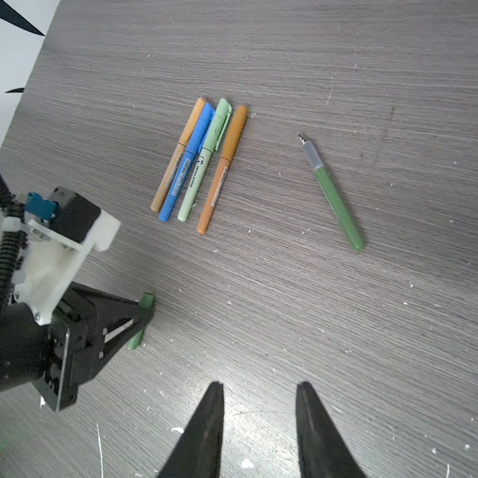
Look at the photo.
Q: Seen from the camera, does reaching the blue pen located at (208, 112) from its left put the hand between the dark green pen located at (319, 170) and the blue pen located at (208, 112)?
A: no
Q: Putting the dark green pen located at (319, 170) and the blue pen located at (208, 112) in a lunchbox without changing their sideways order in the image, on which side does the dark green pen located at (319, 170) end up: right or left?
A: right
